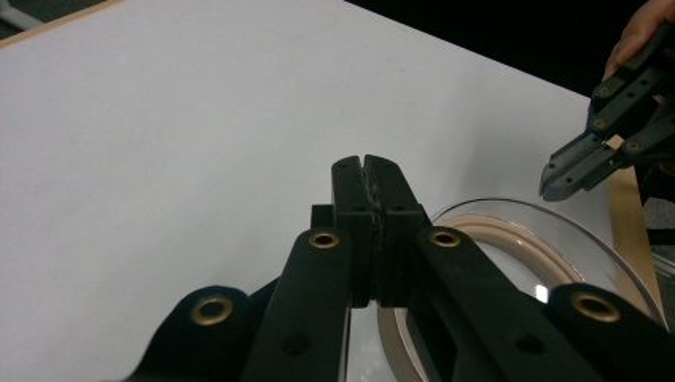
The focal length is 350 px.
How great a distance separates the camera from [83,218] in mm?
201

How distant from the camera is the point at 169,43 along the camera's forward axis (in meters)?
0.33

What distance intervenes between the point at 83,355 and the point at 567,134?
0.45 meters

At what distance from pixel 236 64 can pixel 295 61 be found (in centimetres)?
6.2

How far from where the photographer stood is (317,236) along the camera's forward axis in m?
0.08

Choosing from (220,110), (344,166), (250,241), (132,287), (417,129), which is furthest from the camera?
(417,129)

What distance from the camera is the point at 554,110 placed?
0.40 meters

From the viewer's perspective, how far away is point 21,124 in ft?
0.76

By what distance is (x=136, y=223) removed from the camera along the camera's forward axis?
206 mm

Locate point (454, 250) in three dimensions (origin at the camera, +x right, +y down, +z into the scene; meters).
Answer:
(0.025, 0.013, 0.072)

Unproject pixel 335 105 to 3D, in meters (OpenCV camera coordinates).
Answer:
(-0.001, -0.079, 0.324)

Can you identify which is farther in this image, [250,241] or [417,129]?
[417,129]

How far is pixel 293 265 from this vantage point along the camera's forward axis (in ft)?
0.23

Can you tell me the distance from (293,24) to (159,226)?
304 mm

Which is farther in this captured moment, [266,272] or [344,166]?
[266,272]

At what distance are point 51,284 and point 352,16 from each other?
0.43 meters

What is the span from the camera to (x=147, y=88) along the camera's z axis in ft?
0.93

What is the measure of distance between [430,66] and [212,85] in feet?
0.83

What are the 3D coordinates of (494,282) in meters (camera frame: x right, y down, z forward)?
(0.029, 0.017, 0.062)

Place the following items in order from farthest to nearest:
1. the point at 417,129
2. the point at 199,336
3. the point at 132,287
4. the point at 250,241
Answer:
the point at 417,129 → the point at 250,241 → the point at 132,287 → the point at 199,336

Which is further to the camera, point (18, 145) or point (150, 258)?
point (18, 145)

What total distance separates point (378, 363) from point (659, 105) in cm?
21.8

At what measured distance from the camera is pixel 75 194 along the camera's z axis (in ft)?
0.69
